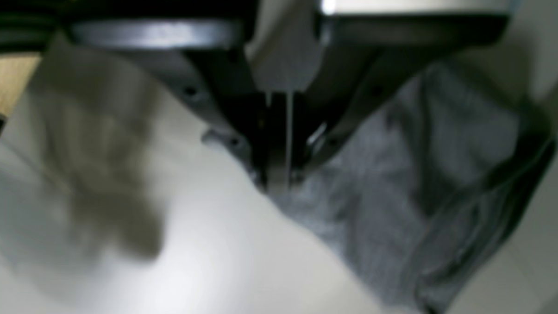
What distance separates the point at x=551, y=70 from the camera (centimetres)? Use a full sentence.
The range from the camera to the point at x=551, y=70 is 19.6 centimetres.
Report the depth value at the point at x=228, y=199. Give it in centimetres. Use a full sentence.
The point at x=228, y=199 sits 23.4 centimetres from the camera.
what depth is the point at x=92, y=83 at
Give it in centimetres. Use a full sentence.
The estimated depth of the point at x=92, y=83 from the camera is 20.5 centimetres.
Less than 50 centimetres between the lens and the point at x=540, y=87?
yes
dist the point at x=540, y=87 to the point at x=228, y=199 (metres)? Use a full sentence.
The point at x=228, y=199 lies at a distance from the point at x=540, y=87 of about 0.291 metres.
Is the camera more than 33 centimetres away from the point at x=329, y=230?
no
